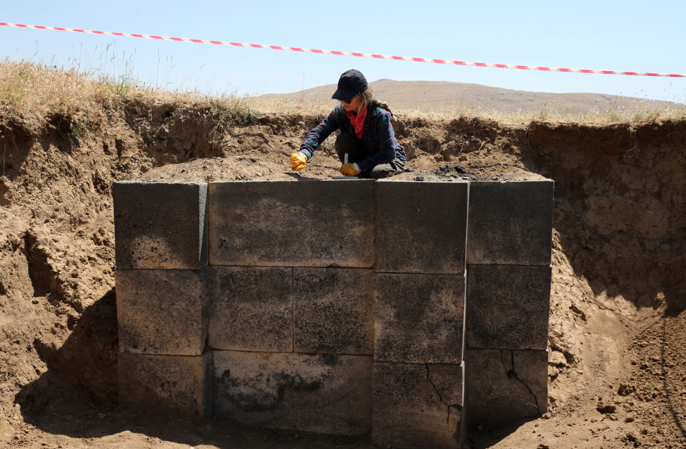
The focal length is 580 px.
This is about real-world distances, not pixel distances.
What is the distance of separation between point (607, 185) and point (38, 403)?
20.9 ft

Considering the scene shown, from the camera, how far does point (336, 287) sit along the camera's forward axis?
4287mm

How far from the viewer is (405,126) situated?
7.75 m

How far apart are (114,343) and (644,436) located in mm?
4100

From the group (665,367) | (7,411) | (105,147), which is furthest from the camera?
(105,147)

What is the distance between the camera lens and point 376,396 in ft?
13.9

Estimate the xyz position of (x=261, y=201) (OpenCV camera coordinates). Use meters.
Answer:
(-0.60, -0.17, 4.27)

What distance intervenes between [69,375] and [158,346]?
868 mm

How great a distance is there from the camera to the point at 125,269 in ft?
14.4

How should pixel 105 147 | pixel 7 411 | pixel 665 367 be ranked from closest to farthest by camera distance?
pixel 7 411 → pixel 665 367 → pixel 105 147

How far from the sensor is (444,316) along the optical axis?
414 cm

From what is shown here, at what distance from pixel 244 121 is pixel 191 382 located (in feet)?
13.1

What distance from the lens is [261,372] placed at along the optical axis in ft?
14.6

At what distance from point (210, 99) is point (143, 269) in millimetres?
3605

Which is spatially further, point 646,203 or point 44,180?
point 646,203

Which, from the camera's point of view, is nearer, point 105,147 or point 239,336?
point 239,336

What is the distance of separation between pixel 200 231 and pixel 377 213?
1298mm

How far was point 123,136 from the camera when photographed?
6532mm

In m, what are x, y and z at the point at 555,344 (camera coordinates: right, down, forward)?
(1.94, 1.10, 5.33)

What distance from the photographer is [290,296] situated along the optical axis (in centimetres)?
432

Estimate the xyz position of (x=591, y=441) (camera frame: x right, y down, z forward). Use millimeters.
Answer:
(1803, 1575, 4235)

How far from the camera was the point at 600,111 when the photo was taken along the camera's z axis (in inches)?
303

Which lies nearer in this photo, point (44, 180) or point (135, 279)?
point (135, 279)
